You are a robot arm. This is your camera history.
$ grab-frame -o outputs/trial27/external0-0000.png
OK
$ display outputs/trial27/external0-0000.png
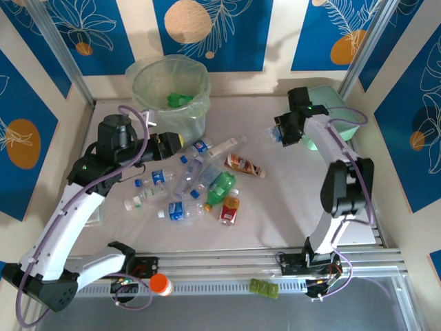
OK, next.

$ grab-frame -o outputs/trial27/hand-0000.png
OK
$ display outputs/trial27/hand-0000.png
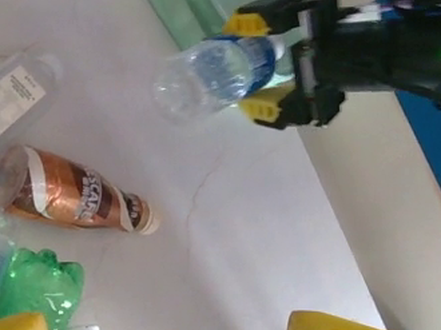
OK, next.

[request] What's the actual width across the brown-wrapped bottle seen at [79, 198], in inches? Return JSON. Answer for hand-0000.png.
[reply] {"value_in": 2.0}
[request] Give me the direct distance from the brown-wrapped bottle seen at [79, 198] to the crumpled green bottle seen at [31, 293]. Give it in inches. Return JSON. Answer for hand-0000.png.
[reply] {"value_in": 3.4}
